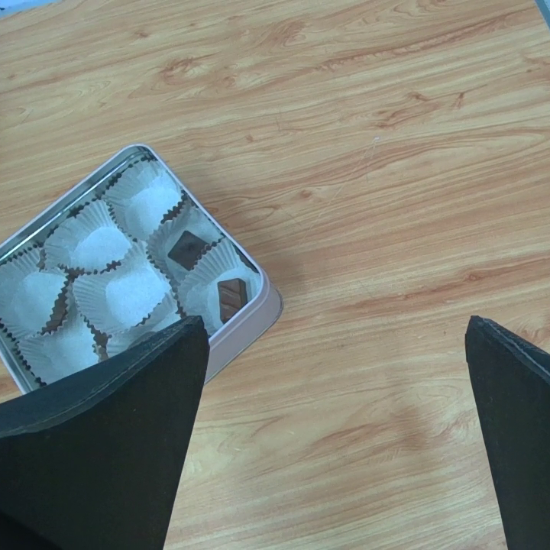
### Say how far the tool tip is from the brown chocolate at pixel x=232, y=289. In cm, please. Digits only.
26

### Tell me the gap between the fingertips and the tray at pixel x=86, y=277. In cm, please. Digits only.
32

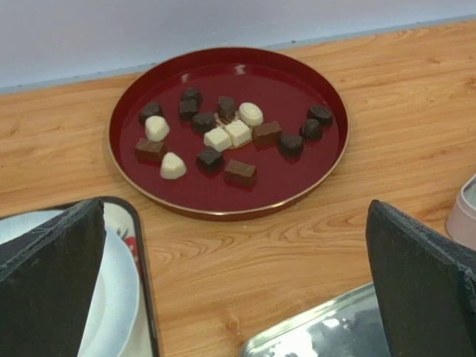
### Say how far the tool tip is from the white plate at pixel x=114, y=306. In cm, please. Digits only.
32

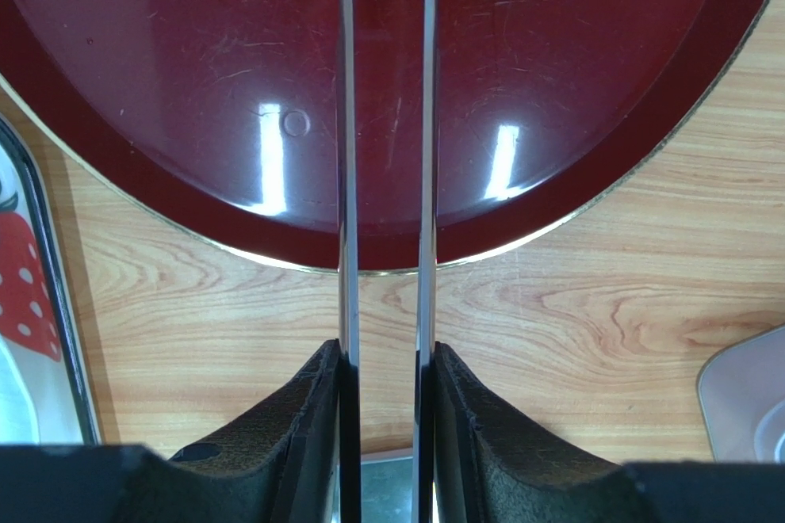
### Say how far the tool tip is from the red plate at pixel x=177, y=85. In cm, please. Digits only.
14

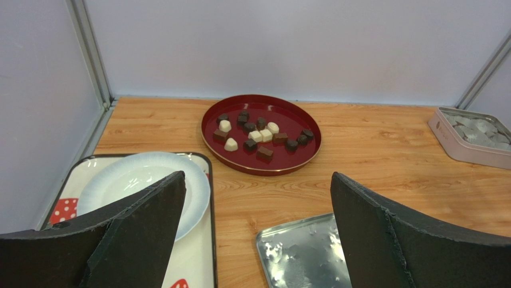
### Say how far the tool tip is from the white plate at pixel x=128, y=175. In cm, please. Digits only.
41

